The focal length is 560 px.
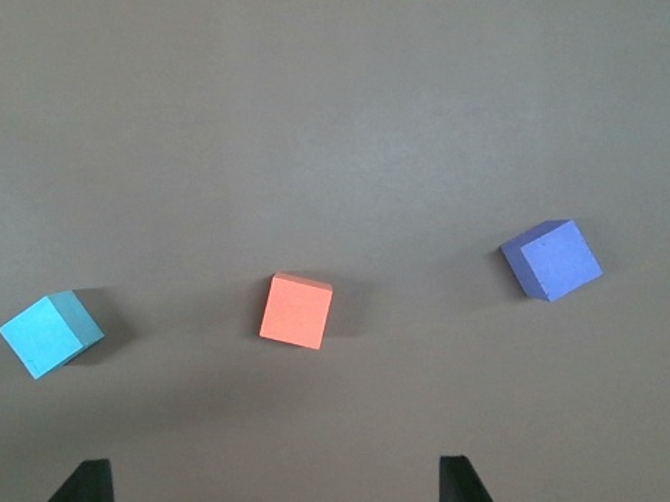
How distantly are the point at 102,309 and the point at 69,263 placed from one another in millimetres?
60

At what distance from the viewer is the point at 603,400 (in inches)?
23.97

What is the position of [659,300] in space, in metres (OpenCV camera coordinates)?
(0.349, 0.054, 0.605)

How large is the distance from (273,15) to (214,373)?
15.02 inches

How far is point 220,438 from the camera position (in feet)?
1.95

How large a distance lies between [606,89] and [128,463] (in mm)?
648

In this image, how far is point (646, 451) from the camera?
614mm

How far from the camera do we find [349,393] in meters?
0.60

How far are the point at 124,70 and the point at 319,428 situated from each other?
0.43 m

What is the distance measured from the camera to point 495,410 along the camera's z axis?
0.60 meters

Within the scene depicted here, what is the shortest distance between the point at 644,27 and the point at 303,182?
1.280ft

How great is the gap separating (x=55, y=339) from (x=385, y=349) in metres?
0.33

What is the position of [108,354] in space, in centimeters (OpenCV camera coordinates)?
(-24.4, 11.2, 58.4)

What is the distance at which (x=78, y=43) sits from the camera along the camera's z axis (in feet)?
1.86

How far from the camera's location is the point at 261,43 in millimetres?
575

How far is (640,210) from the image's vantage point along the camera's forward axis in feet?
1.97

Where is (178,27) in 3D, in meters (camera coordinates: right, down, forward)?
(-0.162, -0.230, 0.571)

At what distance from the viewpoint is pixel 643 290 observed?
60.4cm
